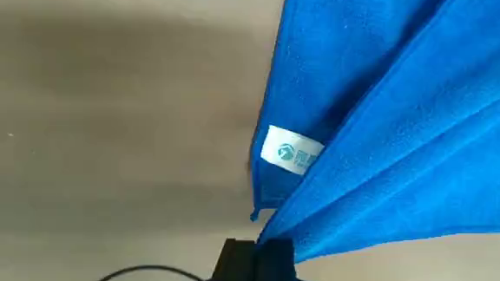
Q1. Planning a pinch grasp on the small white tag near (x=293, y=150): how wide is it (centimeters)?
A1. 2.2 cm.

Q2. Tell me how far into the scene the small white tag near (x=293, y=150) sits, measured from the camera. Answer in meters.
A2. 0.191 m.

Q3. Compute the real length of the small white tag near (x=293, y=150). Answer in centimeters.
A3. 3.1 cm.

